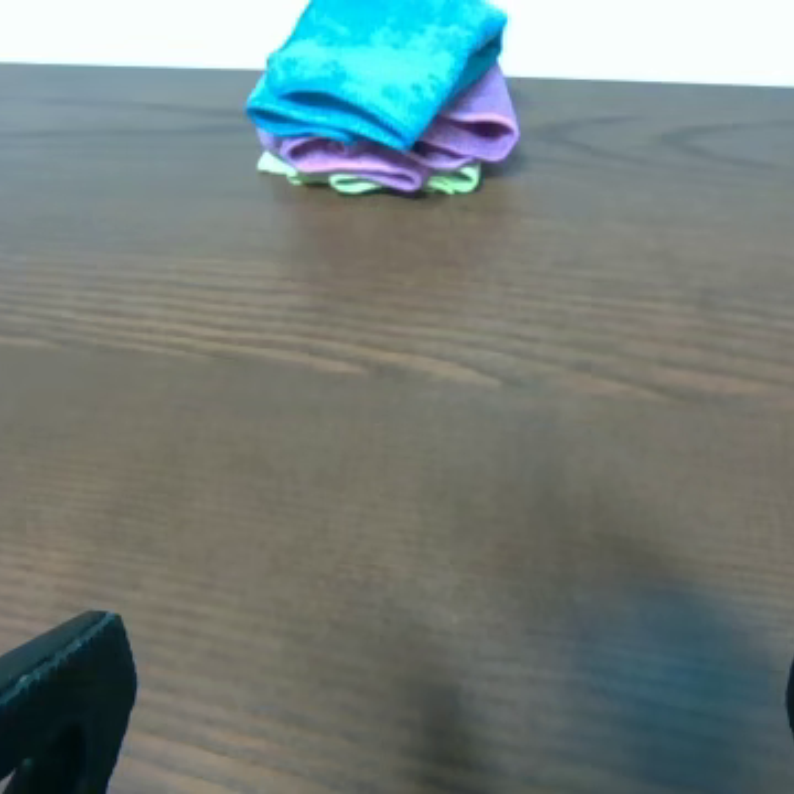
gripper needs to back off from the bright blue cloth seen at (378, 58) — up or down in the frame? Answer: down
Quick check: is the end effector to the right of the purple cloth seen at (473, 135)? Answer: No.
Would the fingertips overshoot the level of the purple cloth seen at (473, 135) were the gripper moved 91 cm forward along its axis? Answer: Yes.
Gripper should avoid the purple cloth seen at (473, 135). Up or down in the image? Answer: down
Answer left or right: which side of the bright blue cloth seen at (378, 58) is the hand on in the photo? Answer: right
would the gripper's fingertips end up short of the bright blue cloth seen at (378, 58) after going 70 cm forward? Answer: No.
